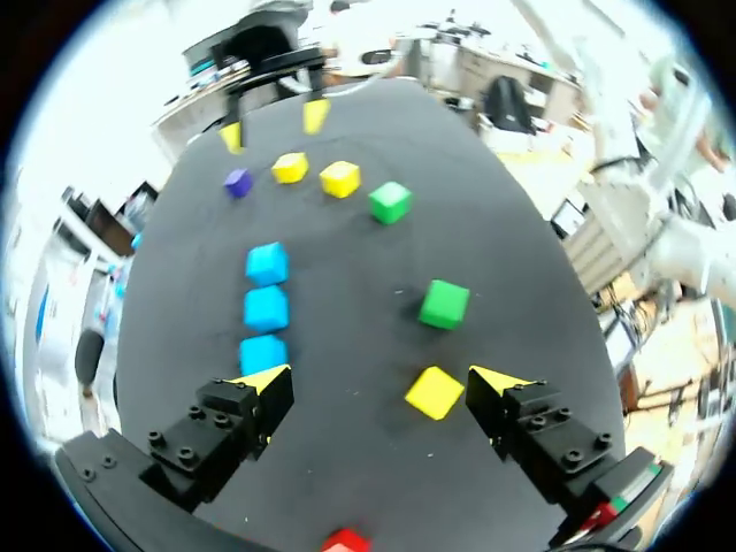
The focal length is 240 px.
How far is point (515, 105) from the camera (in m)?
1.201
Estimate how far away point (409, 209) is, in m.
0.274
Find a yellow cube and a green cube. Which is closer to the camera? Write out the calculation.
Yellow cube: at (435, 391), depth ≈ 15.9 cm
Green cube: at (445, 299), depth ≈ 19.1 cm
Compare the depths: 15.9 < 19.1
Closer to the camera: yellow cube
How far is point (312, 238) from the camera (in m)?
0.263
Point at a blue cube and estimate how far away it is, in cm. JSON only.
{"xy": [261, 353], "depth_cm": 17.7}
